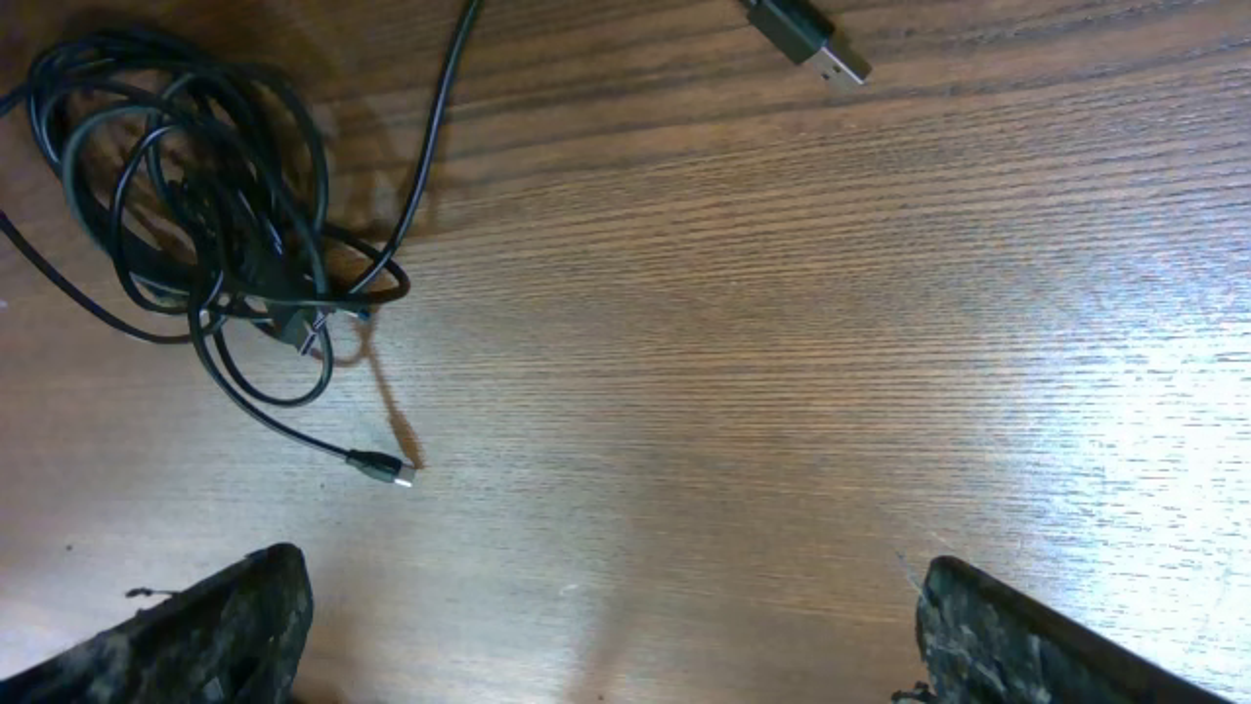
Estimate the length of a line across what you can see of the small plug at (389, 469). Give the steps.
True size ≈ 3.2 cm
Edges: (346, 457), (415, 477)
Size in the image = sqrt((415 - 346)^2 + (477 - 457)^2) = 72 px
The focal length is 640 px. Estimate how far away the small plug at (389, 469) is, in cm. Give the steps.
Depth = focal length * true size / size in the image = 640 * 3.2 / 72 = 28.4 cm
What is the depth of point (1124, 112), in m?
0.14
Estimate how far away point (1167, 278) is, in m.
0.15
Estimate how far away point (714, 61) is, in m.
0.16
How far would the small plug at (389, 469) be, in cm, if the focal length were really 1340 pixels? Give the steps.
Depth = focal length * true size / size in the image = 1340 * 3.2 / 72 = 59.6 cm
